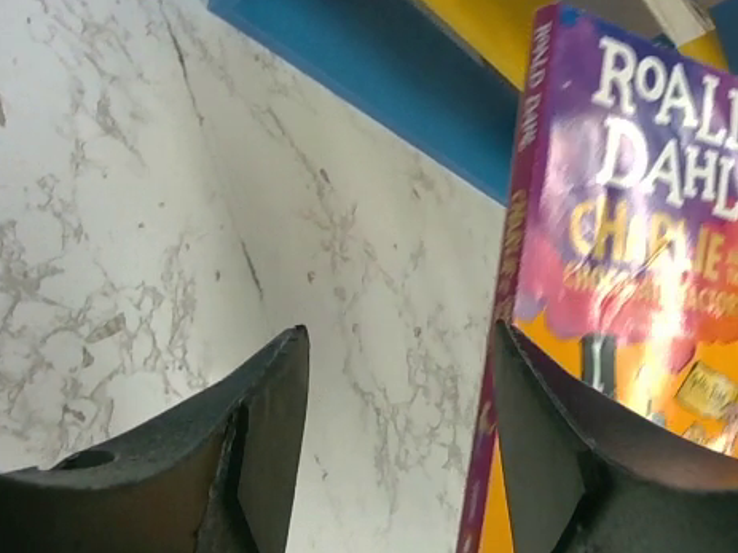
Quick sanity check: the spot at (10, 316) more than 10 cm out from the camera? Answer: Yes
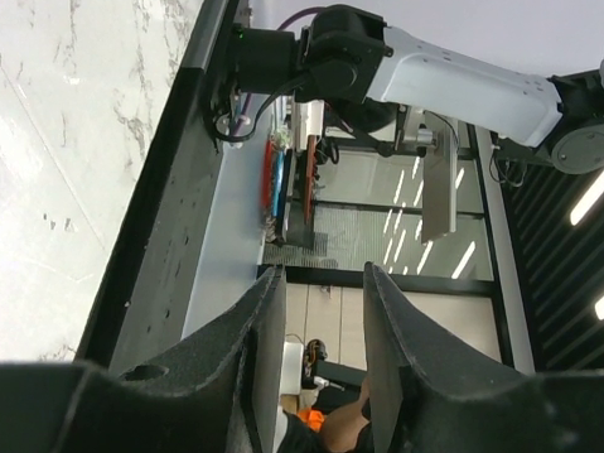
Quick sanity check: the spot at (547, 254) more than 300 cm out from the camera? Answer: Yes
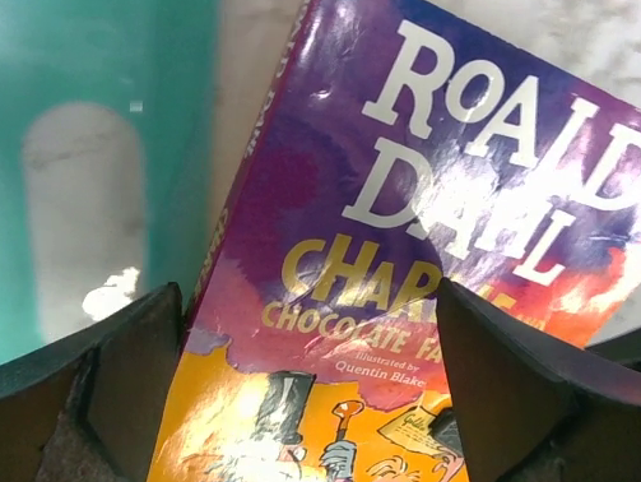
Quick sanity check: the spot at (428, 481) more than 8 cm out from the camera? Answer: Yes
